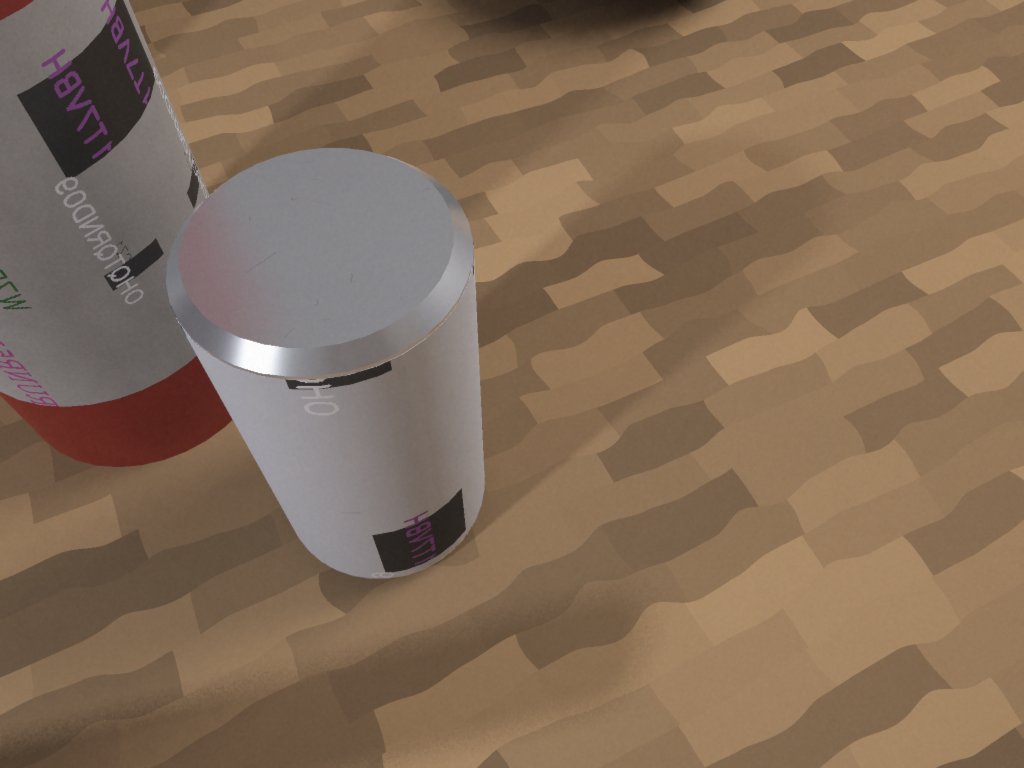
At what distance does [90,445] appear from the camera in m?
0.26

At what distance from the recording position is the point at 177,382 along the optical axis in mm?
252

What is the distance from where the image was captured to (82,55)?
0.17 m

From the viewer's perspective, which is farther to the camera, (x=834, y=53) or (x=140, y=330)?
(x=834, y=53)

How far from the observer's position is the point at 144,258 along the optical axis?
21.5 centimetres

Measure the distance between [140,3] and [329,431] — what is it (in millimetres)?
374

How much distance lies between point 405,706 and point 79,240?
0.509ft

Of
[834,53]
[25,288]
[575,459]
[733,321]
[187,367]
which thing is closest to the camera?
[25,288]

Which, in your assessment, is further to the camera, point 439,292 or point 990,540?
point 990,540

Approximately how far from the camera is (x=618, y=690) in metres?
0.23

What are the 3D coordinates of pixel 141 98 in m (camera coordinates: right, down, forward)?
(-0.092, -0.071, 0.198)

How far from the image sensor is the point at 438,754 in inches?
8.87

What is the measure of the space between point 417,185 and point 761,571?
0.544 feet

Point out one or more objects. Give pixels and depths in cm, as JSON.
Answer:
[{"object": "can", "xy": [344, 349], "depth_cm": 15.4}]

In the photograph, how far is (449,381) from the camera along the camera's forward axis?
0.18m

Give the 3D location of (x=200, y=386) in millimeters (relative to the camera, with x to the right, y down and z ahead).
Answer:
(-103, 1, 262)

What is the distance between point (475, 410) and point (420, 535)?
1.74 inches

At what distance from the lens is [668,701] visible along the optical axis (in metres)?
0.23
